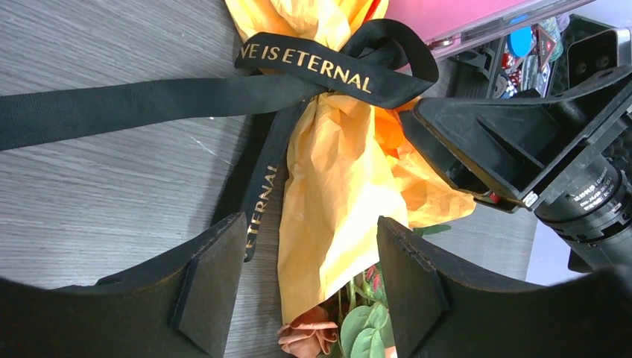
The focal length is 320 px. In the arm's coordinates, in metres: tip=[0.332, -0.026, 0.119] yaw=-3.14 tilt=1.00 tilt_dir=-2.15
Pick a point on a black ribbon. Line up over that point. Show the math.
Black ribbon: pixel (45, 117)
Going straight down, the gripper lands at: (213, 194)
Error right in the image ≈ -0.090 m
Error up in the image ≈ 0.048 m
Image right, in the arm's axes = (cos(yaw), sin(yaw)) = (cos(-3.14), sin(-3.14)) = (-1.000, -0.002)
Image up, in the arm's axes = (-sin(yaw), cos(yaw)) = (0.002, -1.000)
Move = error right × image right + error up × image up = -0.090 × (-1.000, -0.002) + 0.048 × (0.002, -1.000) = (0.090, -0.048) m
New position = tip + move = (0.332, -0.026) + (0.090, -0.048) = (0.422, -0.074) m
Length of the move = √(0.090² + (-0.048)²) = 0.102 m
Lined up before the move (within 0.02 m)? 0.102 ≥ 0.02, so no
